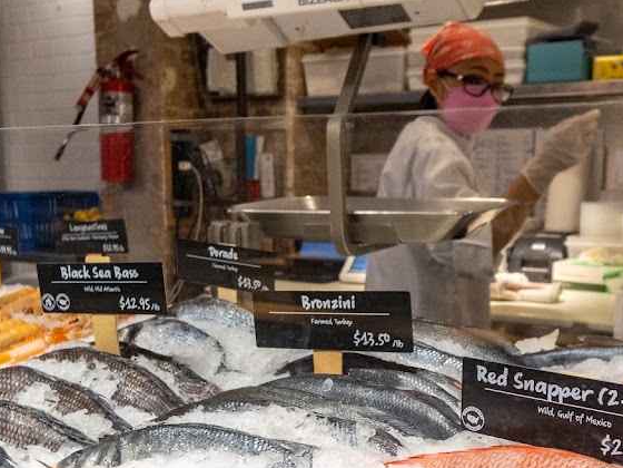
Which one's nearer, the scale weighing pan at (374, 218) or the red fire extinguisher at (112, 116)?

The scale weighing pan.

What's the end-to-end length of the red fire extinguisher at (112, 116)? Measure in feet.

1.4ft.

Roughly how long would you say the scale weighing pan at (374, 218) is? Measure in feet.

1.4ft.

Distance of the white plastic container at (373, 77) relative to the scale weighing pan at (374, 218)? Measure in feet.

7.0ft.

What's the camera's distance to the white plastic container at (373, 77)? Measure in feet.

12.0ft.

